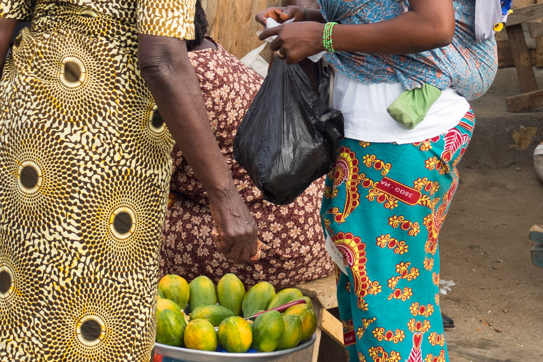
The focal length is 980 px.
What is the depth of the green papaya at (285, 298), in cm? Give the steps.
Endpoints: (269, 303), (303, 295)
Real span ≈ 11.3 cm
Span in pixels = sqrt((303 - 269)^2 + (303 - 295)^2) = 35 px
Distance = focal length * real span / span in pixels = 980 * 11.3 / 35 = 316.4 cm
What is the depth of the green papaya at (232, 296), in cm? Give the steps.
Endpoints: (234, 274), (234, 314)
Real span ≈ 13.6 cm
Span in pixels = 314 - 274 = 40 px
Distance = focal length * real span / span in pixels = 980 * 13.6 / 40 = 333.2 cm
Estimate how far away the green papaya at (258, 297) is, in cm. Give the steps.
Endpoints: (241, 307), (275, 291)
Real span ≈ 12.5 cm
Span in pixels = sqrt((275 - 241)^2 + (307 - 291)^2) = 38 px
Distance = focal length * real span / span in pixels = 980 * 12.5 / 38 = 322.4 cm
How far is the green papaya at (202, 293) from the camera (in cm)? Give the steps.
Endpoints: (202, 275), (202, 306)
Real span ≈ 10.6 cm
Span in pixels = 306 - 275 = 31 px
Distance = focal length * real span / span in pixels = 980 * 10.6 / 31 = 335.1 cm
